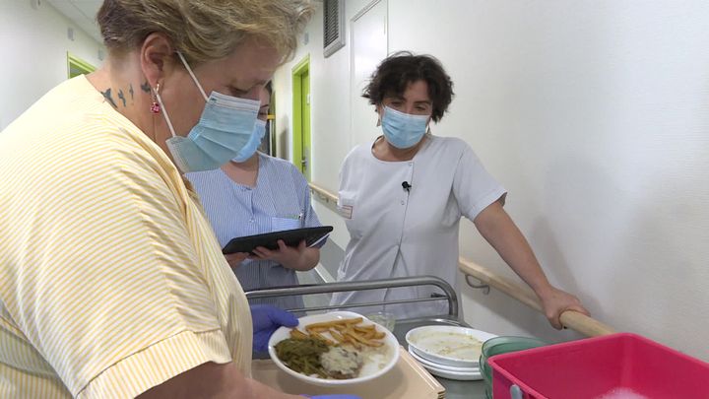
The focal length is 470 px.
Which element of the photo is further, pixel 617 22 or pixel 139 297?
pixel 617 22

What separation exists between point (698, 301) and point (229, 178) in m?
1.35

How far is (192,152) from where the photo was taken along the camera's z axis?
2.64 feet

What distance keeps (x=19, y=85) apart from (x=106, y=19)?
514 centimetres

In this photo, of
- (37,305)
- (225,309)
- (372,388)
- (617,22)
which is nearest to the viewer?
(37,305)

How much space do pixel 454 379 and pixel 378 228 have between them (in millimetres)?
755

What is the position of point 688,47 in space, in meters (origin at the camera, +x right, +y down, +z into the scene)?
(0.75, -0.34, 1.05)

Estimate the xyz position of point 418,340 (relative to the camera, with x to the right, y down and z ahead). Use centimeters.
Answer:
(16, 36, 121)

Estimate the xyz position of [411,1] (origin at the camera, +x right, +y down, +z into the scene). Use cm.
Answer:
(32, -111, 262)

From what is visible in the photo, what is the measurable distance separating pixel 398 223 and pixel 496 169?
19.1 inches

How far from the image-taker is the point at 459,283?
213 centimetres

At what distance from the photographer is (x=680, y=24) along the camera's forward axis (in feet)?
3.50

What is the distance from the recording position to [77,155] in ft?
1.63

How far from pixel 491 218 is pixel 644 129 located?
1.72 ft

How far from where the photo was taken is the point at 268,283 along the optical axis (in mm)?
1615

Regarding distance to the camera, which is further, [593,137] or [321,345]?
[593,137]

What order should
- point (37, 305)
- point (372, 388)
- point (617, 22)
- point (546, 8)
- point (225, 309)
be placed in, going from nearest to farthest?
point (37, 305)
point (225, 309)
point (372, 388)
point (617, 22)
point (546, 8)

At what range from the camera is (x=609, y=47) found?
4.19ft

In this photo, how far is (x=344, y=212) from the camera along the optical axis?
1868mm

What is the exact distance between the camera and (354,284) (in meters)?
1.36

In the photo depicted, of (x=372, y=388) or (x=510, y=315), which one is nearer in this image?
(x=372, y=388)

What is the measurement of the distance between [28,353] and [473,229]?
180cm

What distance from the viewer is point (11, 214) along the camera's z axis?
0.48 meters
